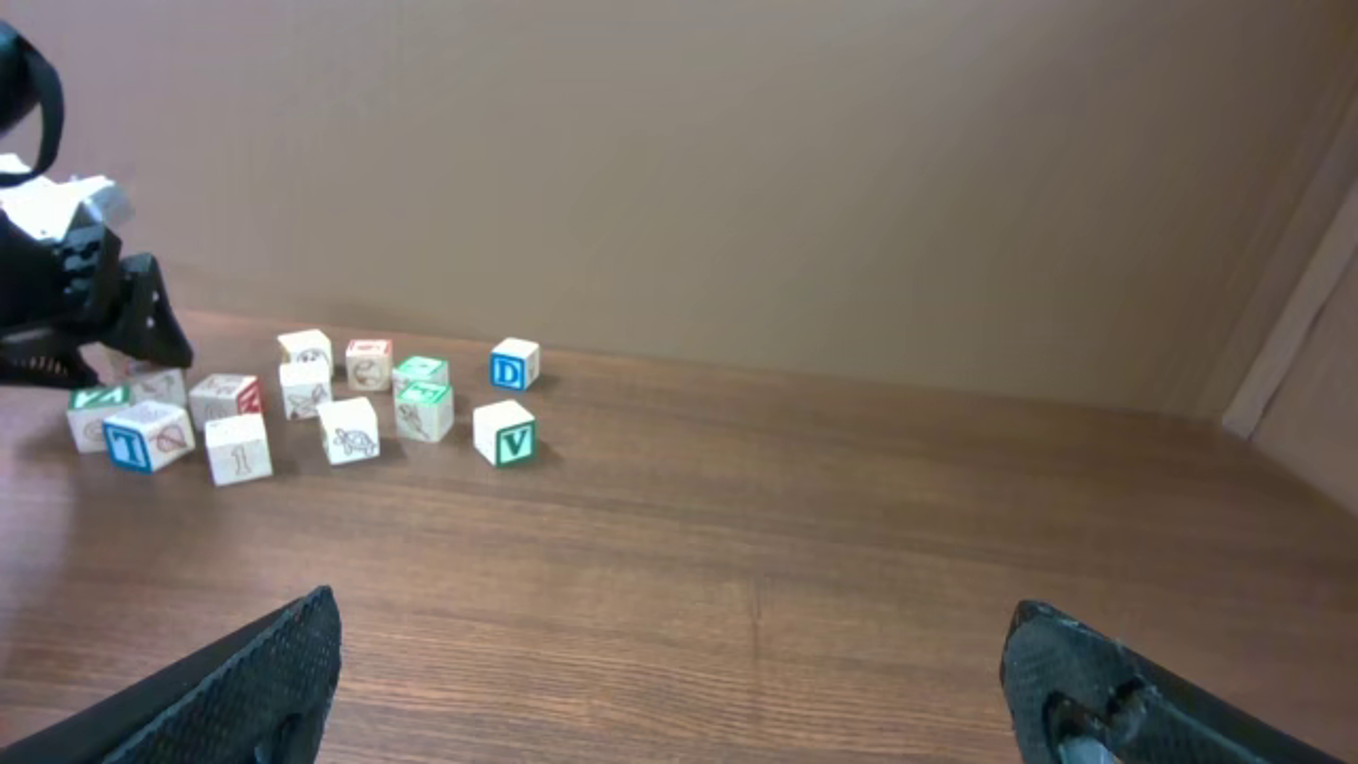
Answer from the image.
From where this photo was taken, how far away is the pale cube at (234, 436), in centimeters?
39.6 cm

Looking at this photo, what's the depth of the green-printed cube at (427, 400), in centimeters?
45.2 cm

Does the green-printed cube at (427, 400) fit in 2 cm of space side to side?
no

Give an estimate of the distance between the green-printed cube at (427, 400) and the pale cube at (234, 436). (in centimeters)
11.0 cm

